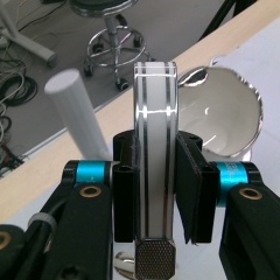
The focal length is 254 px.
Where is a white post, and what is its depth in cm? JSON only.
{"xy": [76, 110], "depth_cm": 13.8}
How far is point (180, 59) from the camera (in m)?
0.527
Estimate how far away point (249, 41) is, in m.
0.503
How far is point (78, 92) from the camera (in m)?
0.132
